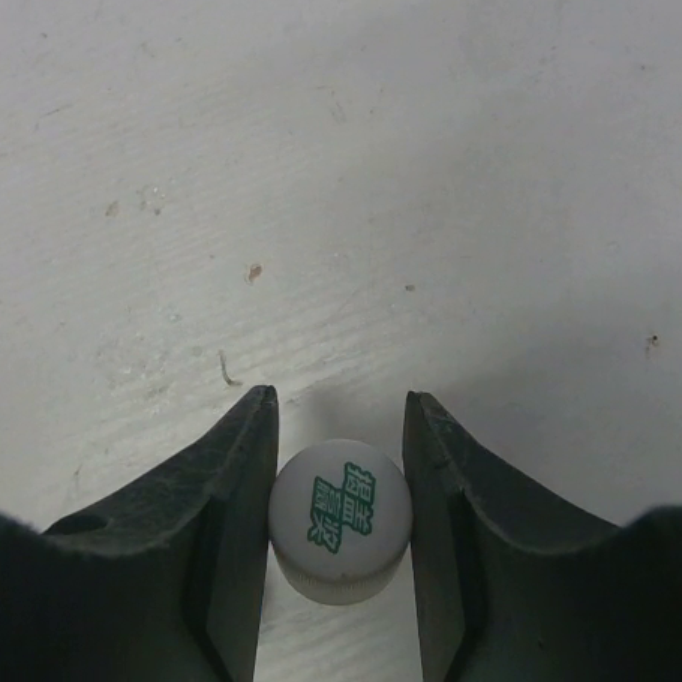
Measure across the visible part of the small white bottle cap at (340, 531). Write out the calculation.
Real size ~ 3.1 cm
Edges: (340, 439), (340, 604)
Apparent size = 604 - 439 = 165 px
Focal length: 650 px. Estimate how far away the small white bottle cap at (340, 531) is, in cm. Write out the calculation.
Depth = focal length * real size / apparent size = 650 * 3.1 / 165 = 12.2 cm
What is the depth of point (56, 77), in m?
0.193
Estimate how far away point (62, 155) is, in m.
0.190
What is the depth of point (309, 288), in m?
0.178
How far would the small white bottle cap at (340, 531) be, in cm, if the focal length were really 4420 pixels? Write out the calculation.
Depth = focal length * real size / apparent size = 4420 * 3.1 / 165 = 83.0 cm
